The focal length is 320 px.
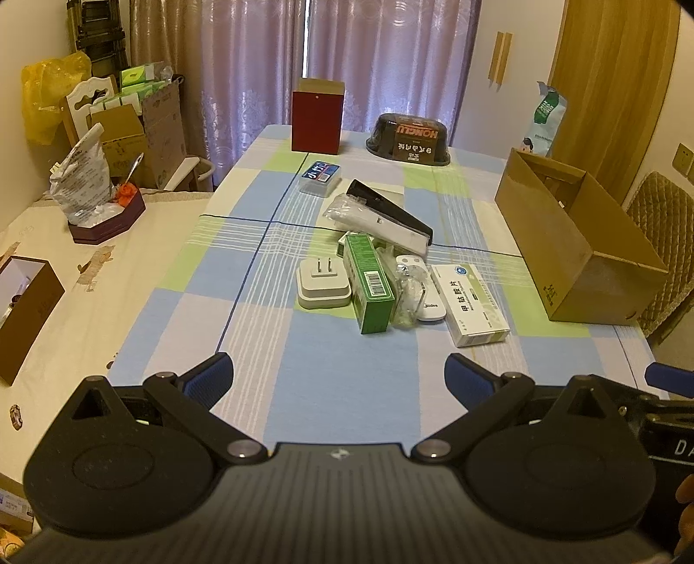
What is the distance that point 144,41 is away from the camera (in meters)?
1.212

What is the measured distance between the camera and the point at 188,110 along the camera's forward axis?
151.5 cm

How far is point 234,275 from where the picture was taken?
410mm

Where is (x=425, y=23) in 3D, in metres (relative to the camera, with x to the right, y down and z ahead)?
(0.403, -1.204, 1.146)

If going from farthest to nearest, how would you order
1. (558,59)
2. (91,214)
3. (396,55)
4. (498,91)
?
1. (396,55)
2. (498,91)
3. (91,214)
4. (558,59)

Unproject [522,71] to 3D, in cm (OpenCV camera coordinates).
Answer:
(59.4, -67.1, 77.1)

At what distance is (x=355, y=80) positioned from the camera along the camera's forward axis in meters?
1.420

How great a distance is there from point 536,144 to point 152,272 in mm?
1020

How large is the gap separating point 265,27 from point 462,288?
1561 millimetres

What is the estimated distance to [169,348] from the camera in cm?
31.9

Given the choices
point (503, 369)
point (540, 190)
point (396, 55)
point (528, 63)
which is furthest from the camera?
point (396, 55)

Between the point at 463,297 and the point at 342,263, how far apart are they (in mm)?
158

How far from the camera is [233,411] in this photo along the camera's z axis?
0.919ft

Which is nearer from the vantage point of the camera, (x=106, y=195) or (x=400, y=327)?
(x=400, y=327)

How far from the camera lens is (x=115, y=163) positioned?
951 mm

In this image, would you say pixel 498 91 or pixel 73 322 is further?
pixel 498 91

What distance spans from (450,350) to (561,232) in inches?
9.39

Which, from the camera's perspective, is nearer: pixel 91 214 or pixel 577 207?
pixel 577 207

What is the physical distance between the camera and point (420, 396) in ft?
1.013

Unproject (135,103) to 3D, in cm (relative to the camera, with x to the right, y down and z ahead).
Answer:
(-71.2, -60.8, 84.5)

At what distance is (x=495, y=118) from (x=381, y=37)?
2.333 ft

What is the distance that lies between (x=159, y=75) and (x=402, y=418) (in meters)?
1.531

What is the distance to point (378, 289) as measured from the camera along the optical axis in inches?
13.25
